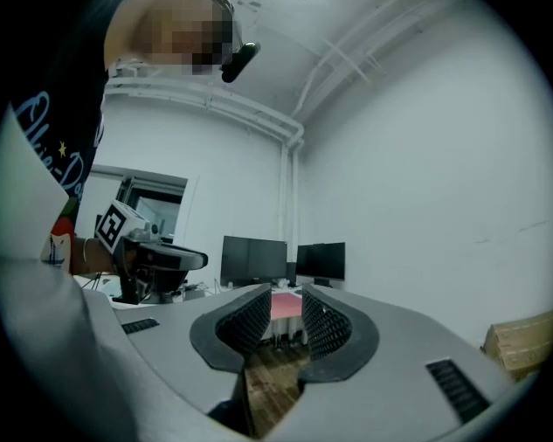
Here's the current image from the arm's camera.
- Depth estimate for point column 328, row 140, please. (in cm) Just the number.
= 163.3
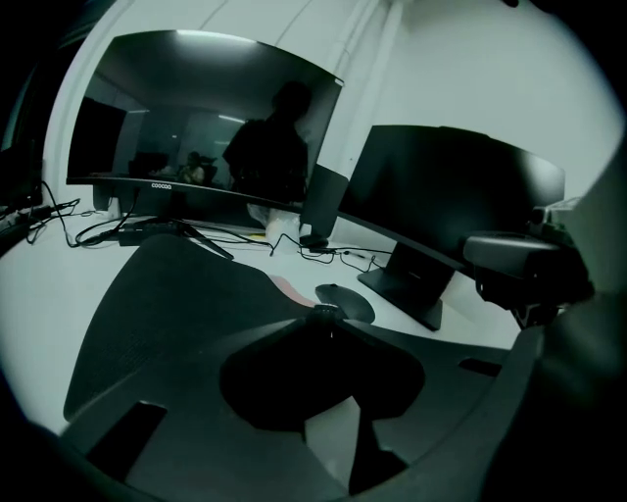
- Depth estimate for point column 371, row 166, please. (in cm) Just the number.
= 37.4
